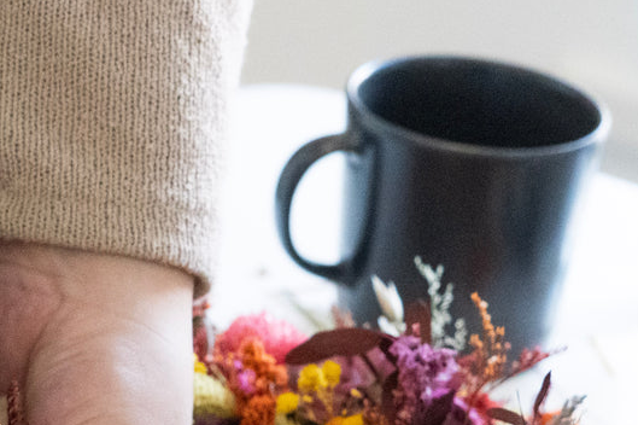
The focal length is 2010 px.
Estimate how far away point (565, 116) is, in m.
0.738
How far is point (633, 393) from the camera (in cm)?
74.7
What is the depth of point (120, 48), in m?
0.623
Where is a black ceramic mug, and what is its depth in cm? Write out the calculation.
Position in the image: (455, 185)
Edges: (277, 216), (595, 157)
Size in the image = sqrt((595 - 277)**2 + (216 - 157)**2) = 323 px
Physical size ~ 11.6 cm
Distance from the camera = focal length * physical size / size in the image = 2010 * 11.6 / 323 = 72.2 cm
